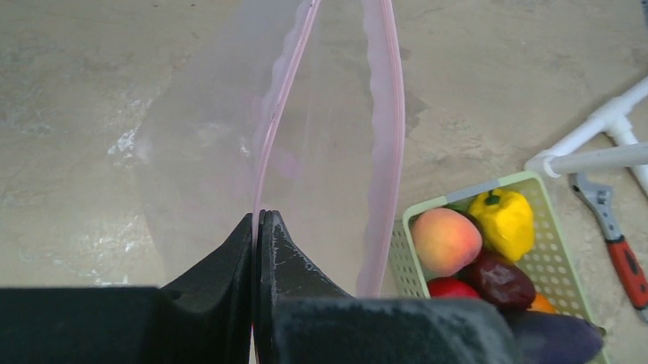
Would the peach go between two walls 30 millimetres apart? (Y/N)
N.

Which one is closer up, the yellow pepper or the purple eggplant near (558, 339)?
The purple eggplant.

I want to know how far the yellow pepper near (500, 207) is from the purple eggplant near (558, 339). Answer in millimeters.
155 millimetres.

